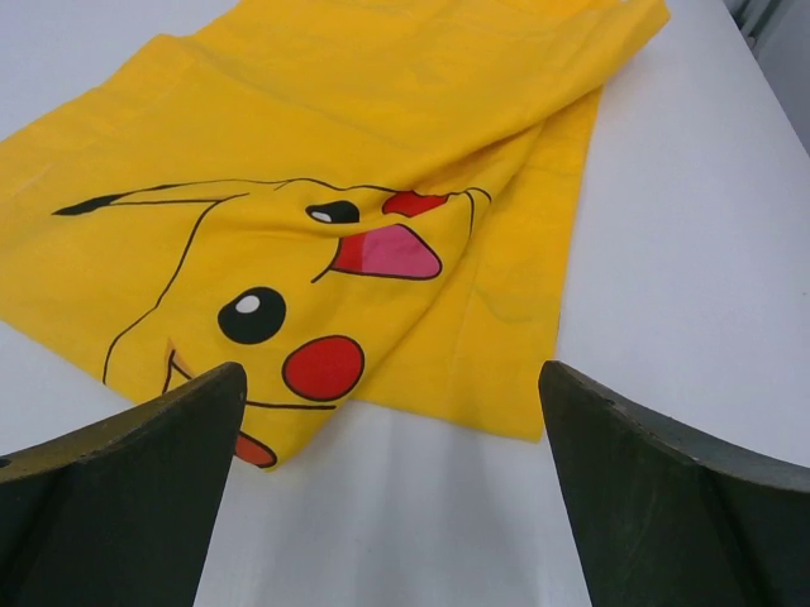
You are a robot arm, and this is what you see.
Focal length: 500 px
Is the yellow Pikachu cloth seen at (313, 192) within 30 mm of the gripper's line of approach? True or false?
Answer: false
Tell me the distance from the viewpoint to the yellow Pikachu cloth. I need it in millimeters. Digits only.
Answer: 263
